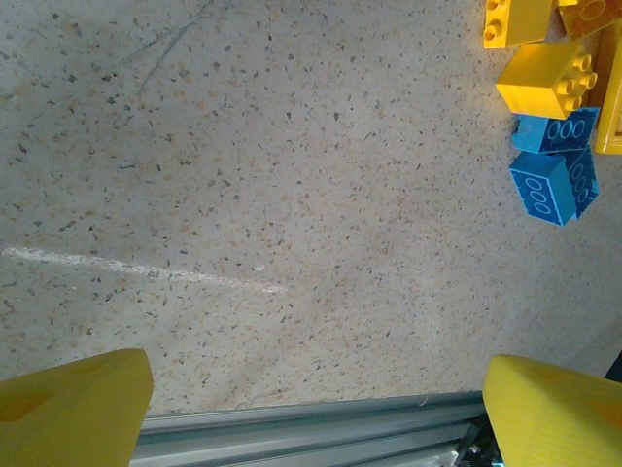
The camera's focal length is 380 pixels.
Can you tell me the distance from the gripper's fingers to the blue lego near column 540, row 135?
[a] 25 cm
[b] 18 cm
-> [a] 25 cm
